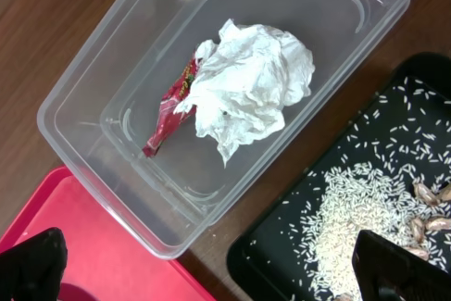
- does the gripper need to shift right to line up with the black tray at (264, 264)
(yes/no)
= Yes
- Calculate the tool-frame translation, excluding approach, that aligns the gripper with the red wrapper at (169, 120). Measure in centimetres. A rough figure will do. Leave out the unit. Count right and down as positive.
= [-4, +5]
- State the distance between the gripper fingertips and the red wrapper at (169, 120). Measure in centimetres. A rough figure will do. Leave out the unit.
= 24
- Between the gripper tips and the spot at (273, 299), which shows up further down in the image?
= The spot at (273, 299)
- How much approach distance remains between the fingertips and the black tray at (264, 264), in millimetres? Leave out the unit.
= 157
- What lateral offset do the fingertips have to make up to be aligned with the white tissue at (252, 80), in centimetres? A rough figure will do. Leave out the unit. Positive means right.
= +4
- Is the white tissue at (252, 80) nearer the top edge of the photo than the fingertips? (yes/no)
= Yes
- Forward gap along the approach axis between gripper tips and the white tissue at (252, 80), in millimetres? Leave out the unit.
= 216
